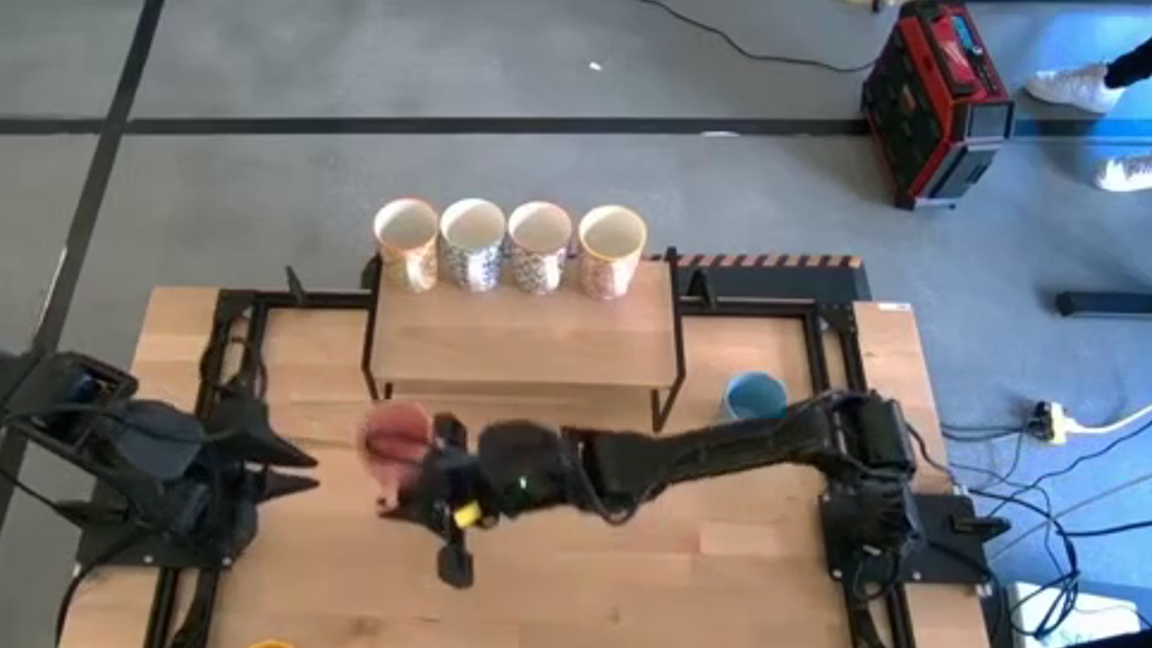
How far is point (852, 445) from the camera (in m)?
0.716
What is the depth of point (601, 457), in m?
0.742
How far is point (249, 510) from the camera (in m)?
0.690
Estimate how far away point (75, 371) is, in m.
0.634
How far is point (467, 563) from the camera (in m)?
0.764
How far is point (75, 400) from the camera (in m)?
0.635
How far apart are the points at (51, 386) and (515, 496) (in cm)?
41.7
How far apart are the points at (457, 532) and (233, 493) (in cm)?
22.0
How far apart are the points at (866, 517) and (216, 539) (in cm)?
72.8
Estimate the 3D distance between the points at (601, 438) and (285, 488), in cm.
31.5
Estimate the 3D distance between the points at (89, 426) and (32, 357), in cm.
8.8
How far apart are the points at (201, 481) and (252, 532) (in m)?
0.076
